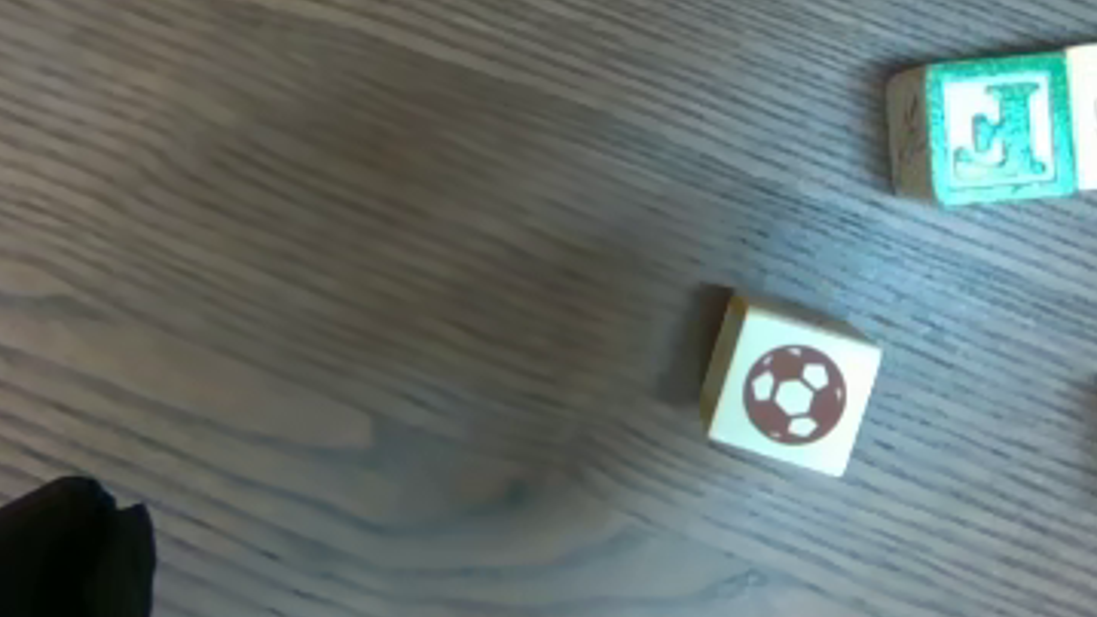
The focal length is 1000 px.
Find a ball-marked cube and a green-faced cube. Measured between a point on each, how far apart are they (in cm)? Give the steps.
Ball-marked cube: at (789, 383), depth ≈ 21.0 cm
Green-faced cube: at (979, 111), depth ≈ 20.8 cm
Offset across the image ≈ 7.0 cm
Depth offset = 21.0 - 20.8 = 0.2 cm
Total distance = √(offset across the image² + depth offset²) = √(7.0² + 0.2²) = 7.0 cm
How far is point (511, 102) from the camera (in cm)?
24.2
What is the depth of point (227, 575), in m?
0.246
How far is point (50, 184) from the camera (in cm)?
24.5
